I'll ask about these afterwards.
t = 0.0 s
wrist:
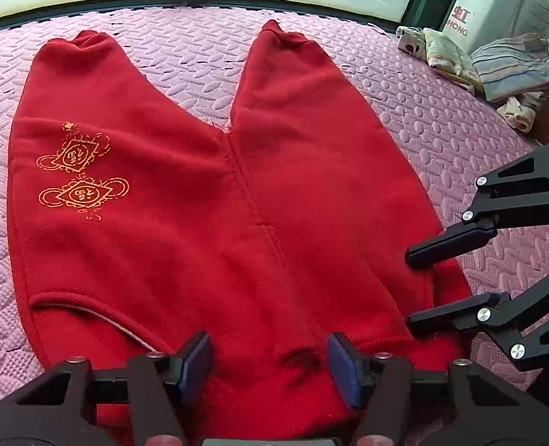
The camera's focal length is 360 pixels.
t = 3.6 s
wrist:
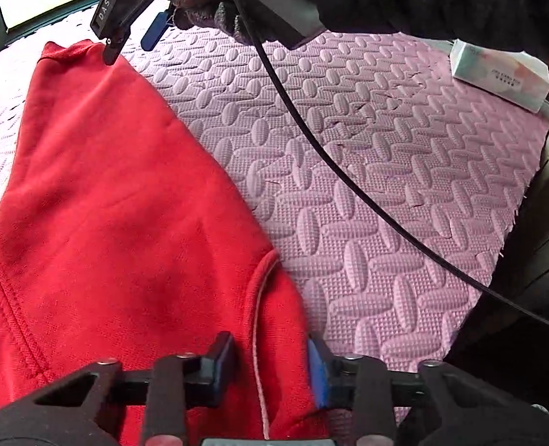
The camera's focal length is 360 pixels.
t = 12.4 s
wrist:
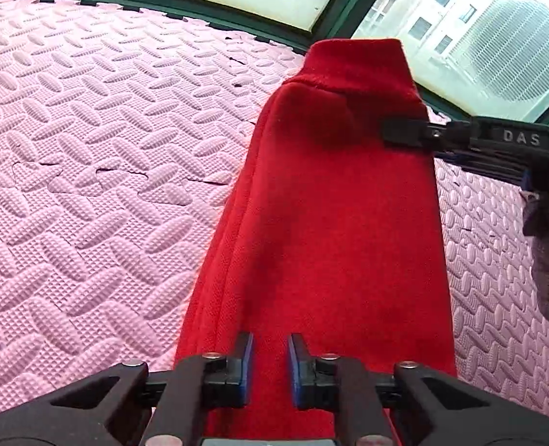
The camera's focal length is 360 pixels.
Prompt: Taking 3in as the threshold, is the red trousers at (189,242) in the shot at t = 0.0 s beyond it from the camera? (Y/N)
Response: Y

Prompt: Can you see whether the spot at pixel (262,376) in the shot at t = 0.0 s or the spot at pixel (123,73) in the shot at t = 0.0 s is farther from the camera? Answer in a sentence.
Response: The spot at pixel (123,73) in the shot at t = 0.0 s sits farther back.

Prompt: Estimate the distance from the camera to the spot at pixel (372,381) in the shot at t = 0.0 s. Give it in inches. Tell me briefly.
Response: About 3.8in from the camera.

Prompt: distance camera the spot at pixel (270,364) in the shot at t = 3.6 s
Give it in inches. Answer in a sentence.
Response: The depth is 5.8in.

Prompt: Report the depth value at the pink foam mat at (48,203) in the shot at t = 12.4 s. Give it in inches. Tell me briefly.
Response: About 6.8in.

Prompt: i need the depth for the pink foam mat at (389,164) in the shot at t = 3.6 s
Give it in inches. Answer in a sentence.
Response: The pink foam mat at (389,164) in the shot at t = 3.6 s sits about 10.3in away.

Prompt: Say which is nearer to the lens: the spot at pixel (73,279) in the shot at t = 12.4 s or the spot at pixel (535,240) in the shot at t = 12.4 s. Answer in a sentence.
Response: That would be the spot at pixel (73,279) in the shot at t = 12.4 s.

